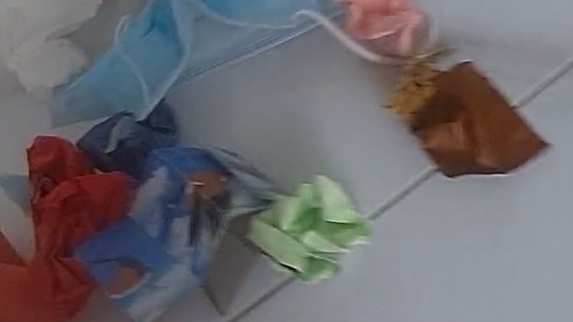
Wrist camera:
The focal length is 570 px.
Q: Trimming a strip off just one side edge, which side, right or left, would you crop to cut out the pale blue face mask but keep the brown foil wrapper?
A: left
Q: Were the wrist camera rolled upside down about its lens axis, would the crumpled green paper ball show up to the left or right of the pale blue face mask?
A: left
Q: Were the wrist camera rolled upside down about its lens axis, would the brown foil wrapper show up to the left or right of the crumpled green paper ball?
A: left
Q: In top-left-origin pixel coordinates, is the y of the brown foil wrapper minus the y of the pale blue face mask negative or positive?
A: positive
